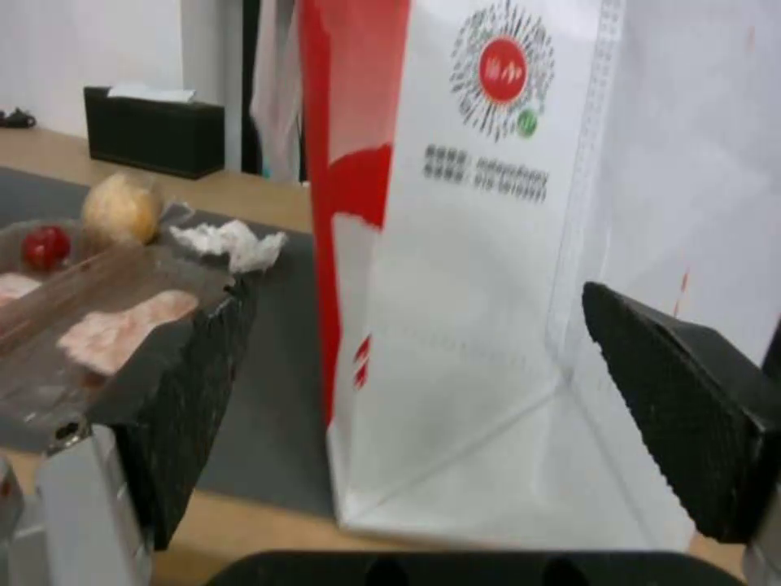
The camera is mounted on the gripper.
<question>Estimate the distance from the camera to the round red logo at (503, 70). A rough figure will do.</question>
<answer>17 cm</answer>
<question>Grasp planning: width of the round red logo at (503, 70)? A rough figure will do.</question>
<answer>2 cm</answer>
